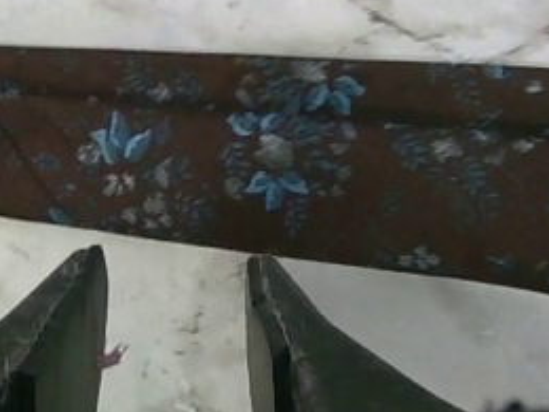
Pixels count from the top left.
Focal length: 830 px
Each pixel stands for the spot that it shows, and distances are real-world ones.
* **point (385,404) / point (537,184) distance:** 0.11 meters
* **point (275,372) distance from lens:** 0.09 meters
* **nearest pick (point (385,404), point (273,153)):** Point (385,404)
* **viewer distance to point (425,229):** 0.19 meters
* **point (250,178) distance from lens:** 0.20 meters
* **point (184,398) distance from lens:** 0.21 meters
